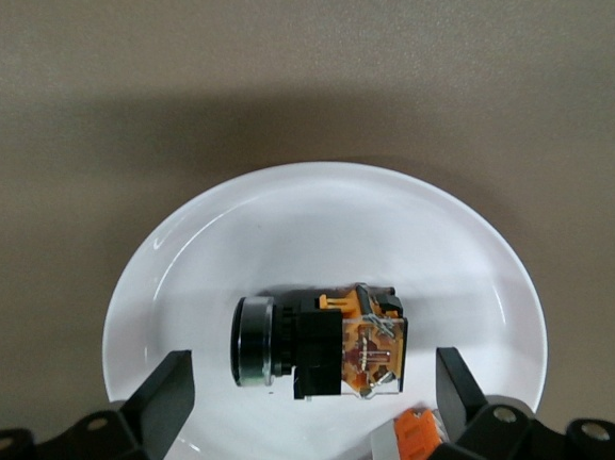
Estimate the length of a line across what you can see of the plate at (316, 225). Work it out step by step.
Actual size ≈ 17.3 cm
Edge pixels: (108, 310), (540, 310)
Size in pixels = 540 - 108 = 432 px
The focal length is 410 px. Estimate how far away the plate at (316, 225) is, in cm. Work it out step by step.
Distance = focal length · actual size / size in pixels = 410 · 17.3 / 432 = 16.4 cm
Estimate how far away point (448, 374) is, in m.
0.131
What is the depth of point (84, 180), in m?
0.166
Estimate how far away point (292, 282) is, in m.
0.177
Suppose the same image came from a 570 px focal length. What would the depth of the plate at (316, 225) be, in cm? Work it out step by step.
Distance = focal length · actual size / size in pixels = 570 · 17.3 / 432 = 22.8 cm
